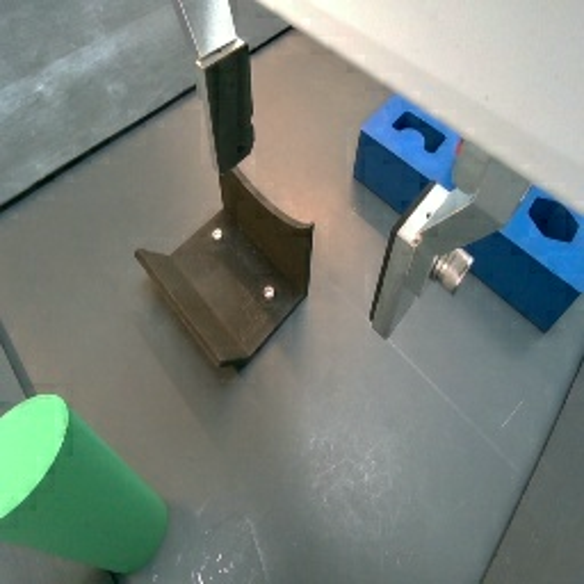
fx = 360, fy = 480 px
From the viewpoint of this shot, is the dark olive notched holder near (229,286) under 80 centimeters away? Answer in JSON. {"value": true}
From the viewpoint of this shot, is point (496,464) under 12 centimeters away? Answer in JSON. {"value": false}
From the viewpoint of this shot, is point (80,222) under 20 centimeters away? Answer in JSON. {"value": false}
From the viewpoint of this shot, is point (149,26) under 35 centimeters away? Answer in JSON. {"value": false}
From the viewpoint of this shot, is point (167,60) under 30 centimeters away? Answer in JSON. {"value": false}
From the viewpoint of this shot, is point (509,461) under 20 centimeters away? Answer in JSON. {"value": false}
